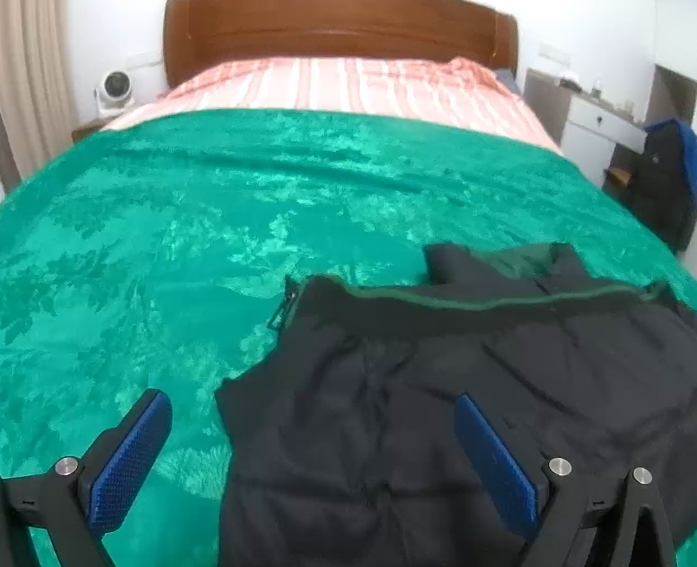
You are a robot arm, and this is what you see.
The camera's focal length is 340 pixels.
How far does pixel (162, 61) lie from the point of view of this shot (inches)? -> 52.5 inches
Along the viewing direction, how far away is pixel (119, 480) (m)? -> 0.060 meters
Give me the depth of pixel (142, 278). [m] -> 0.318 meters
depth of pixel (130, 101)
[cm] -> 139.7 centimeters
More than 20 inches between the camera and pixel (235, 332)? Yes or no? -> No
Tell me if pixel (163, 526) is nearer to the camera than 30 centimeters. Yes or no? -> Yes
